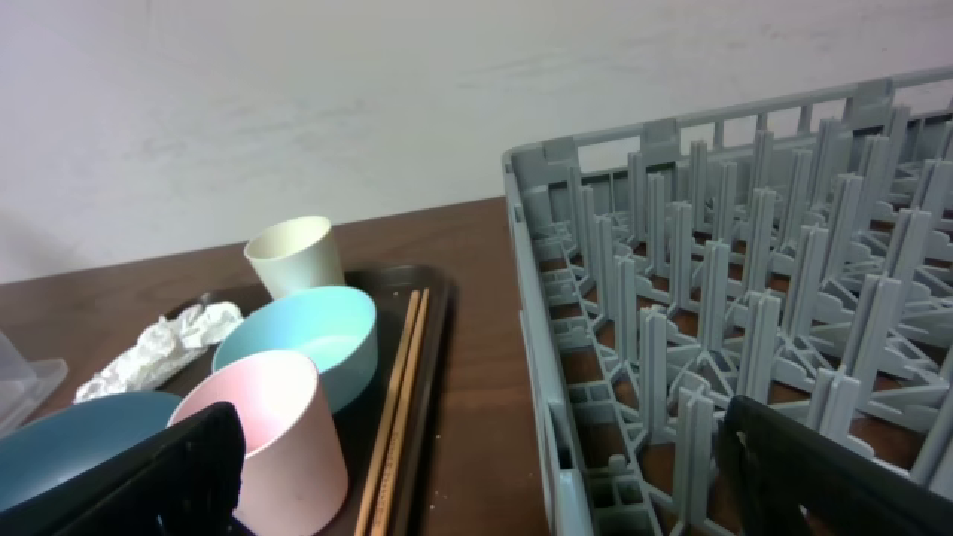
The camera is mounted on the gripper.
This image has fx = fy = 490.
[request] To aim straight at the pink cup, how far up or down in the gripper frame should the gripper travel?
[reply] down: 12.2 centimeters
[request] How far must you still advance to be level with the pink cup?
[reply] 9.0 centimeters
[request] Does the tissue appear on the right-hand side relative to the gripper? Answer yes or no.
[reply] no
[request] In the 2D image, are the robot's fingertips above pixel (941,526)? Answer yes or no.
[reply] yes
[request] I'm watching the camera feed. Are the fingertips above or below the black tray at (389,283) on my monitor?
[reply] below
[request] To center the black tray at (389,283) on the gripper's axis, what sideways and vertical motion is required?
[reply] left: 8.4 centimeters, down: 14.2 centimeters
